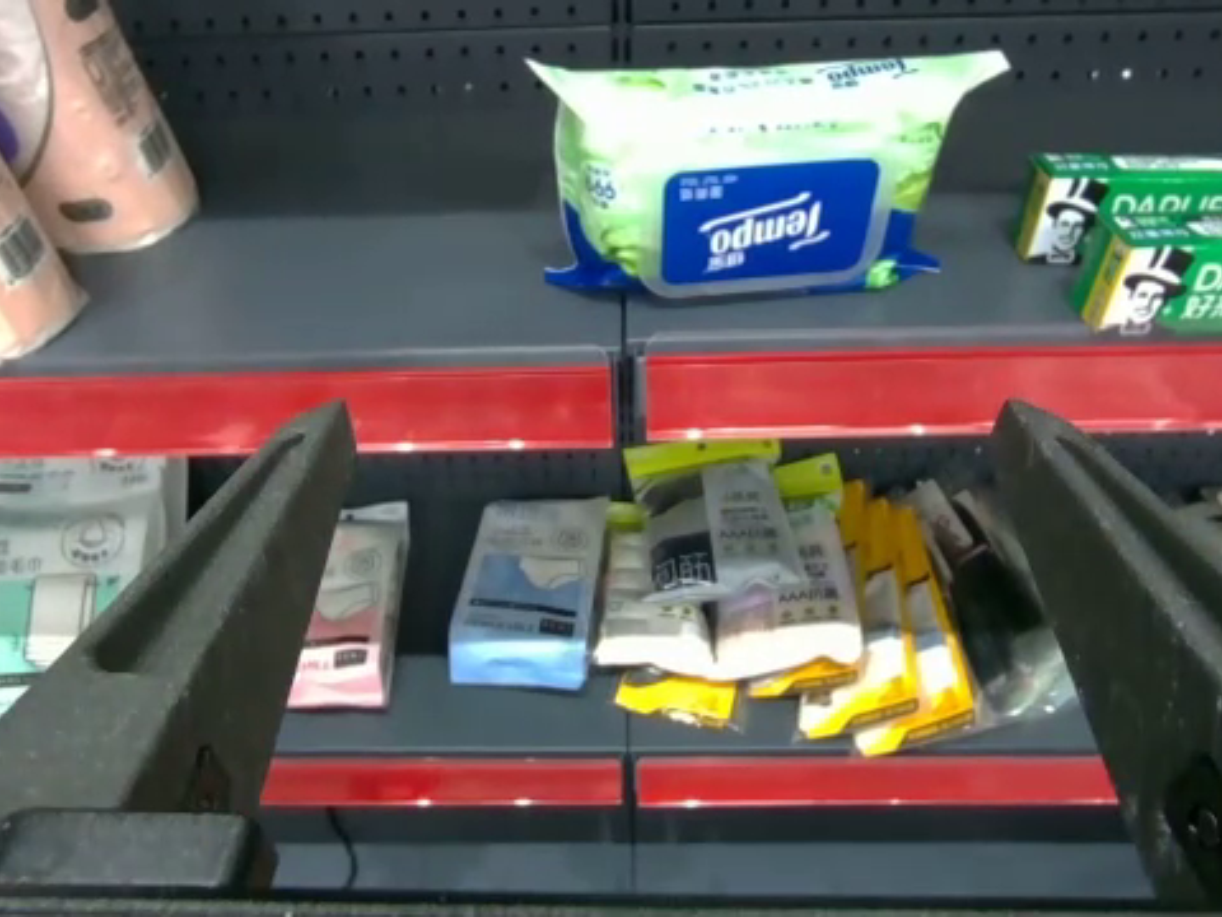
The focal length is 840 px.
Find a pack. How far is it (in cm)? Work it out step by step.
Pixel: (523, 610)
Edge pixels: (464, 583), (595, 600)
Span in pixels = sqrt((595 - 464)^2 + (600 - 583)^2) = 132 px
True span ≈ 11.8 cm
Distance = focal length * true span / span in pixels = 840 * 11.8 / 132 = 75.1 cm
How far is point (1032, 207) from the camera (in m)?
0.42
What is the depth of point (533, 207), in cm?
49.9
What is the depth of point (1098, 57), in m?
0.57
